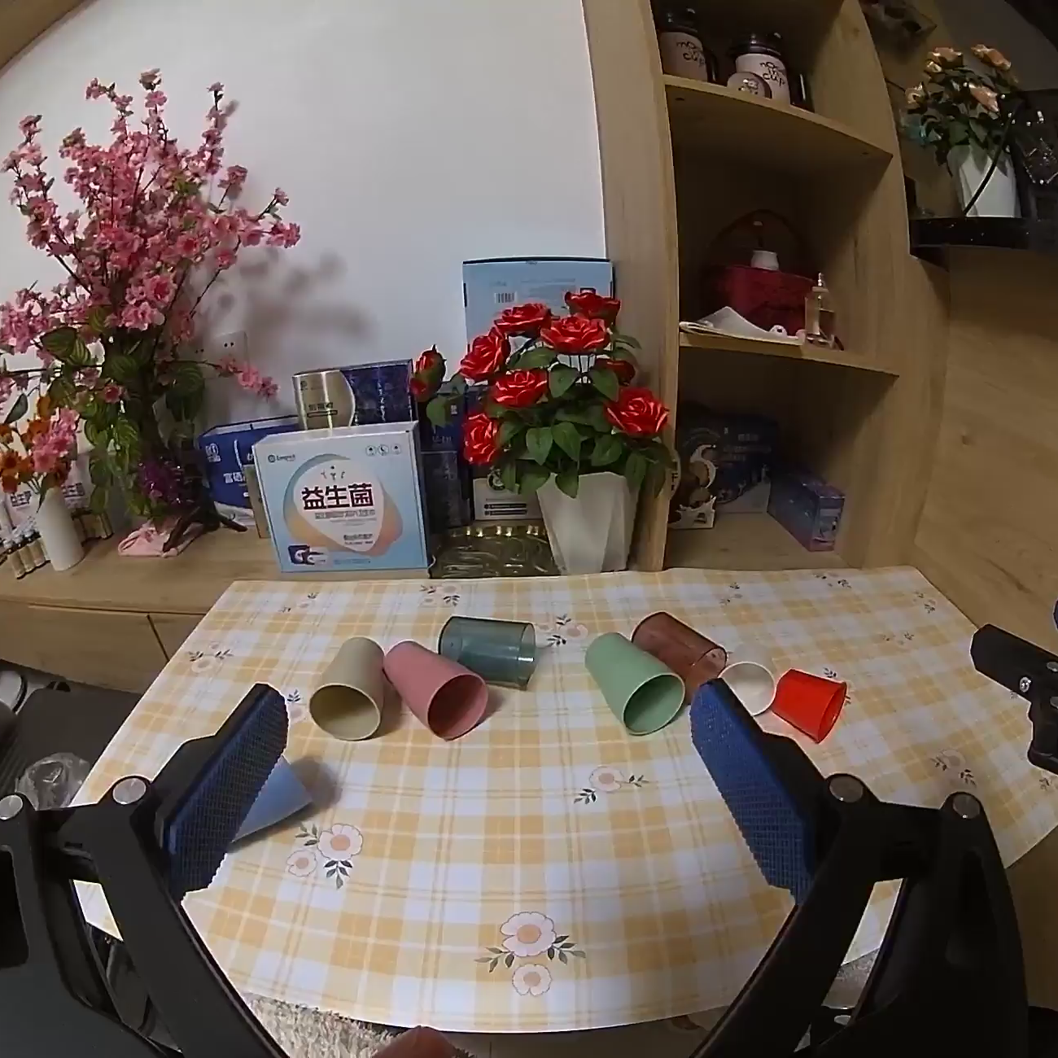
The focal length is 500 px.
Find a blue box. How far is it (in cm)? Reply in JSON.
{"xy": [342, 494], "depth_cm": 79.0}
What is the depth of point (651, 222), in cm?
55.8
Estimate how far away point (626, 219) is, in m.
0.68
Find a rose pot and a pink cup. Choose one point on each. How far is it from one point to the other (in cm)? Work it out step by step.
Rose pot: pixel (591, 531), depth ≈ 72.9 cm
Pink cup: pixel (437, 684), depth ≈ 44.5 cm
Gap across the image ≈ 24.7 cm
Depth gap = 72.9 − 44.5 = 28.4 cm
Distance = √(gap across the image² + depth gap²) = √(24.7² + 28.4²) = 37.6 cm
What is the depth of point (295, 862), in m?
0.34
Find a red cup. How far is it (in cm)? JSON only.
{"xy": [807, 699], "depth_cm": 40.6}
